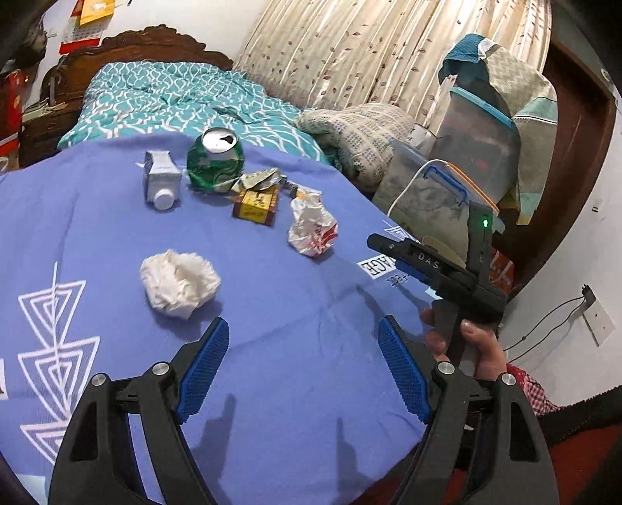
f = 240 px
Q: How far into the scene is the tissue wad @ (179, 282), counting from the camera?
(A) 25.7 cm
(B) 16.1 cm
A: (B) 16.1 cm
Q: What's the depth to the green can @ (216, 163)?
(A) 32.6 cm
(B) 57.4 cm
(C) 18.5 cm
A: (A) 32.6 cm
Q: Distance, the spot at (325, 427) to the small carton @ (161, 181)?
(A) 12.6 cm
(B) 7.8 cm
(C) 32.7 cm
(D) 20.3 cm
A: (C) 32.7 cm
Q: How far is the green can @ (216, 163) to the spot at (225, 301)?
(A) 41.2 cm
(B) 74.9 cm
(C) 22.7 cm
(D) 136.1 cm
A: (C) 22.7 cm
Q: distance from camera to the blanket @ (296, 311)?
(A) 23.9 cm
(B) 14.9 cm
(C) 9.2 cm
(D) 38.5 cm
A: (A) 23.9 cm
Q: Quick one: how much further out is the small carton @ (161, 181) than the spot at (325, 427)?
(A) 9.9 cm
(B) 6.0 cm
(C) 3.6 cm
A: (A) 9.9 cm
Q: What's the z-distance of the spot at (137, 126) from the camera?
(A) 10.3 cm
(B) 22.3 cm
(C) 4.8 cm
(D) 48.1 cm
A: (D) 48.1 cm
